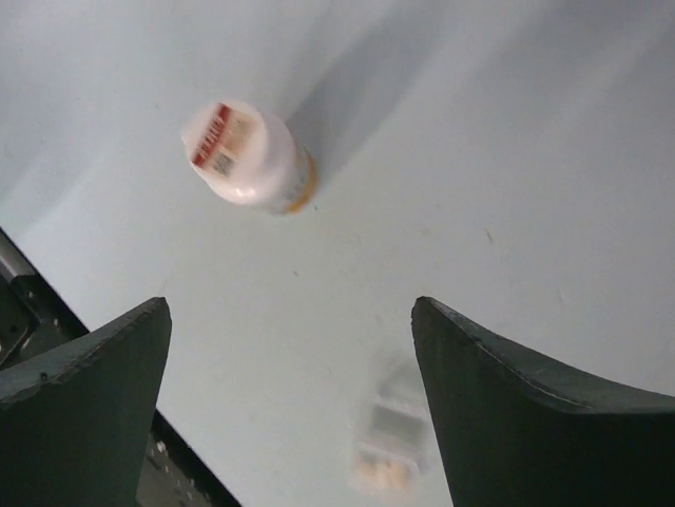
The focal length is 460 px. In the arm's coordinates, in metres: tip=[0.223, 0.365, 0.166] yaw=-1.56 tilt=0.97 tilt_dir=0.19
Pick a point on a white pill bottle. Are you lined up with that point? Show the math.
White pill bottle: at (250, 161)
Going straight down, the gripper lands at: (349, 295)
Gap right in the picture ~ -0.029 m
Gap up in the picture ~ 0.062 m
Picture right, in the arm's axes = (cos(yaw), sin(yaw)) = (cos(-1.56), sin(-1.56)) = (0.011, -1.000)
Picture up, in the arm's axes = (-sin(yaw), cos(yaw)) = (1.000, 0.011)
Move = gap right * picture right + gap up * picture up = -0.029 * (0.011, -1.000) + 0.062 * (1.000, 0.011) = (0.062, 0.030) m
Target = tip + move = (0.223, 0.365) + (0.062, 0.030) = (0.285, 0.395) m
Length of the move = sqrt(0.062**2 + 0.030**2) = 0.069 m
Lined up (within 0.02 m)? 0.069 >= 0.02, so no
